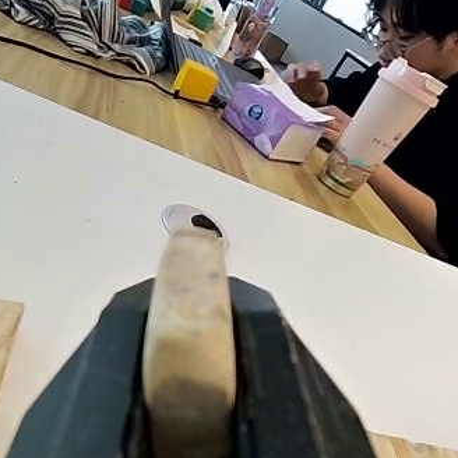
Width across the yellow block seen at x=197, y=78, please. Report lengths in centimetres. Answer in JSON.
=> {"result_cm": 6.5}
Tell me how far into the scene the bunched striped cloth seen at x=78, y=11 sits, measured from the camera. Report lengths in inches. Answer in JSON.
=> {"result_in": 23.9}
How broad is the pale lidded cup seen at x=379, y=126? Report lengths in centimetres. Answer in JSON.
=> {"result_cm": 7.3}
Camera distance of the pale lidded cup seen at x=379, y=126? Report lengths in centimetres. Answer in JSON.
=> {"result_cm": 58.4}
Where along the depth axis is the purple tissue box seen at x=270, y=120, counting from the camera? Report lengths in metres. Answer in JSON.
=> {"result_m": 0.618}
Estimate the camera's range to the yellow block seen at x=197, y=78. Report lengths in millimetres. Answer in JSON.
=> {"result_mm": 649}
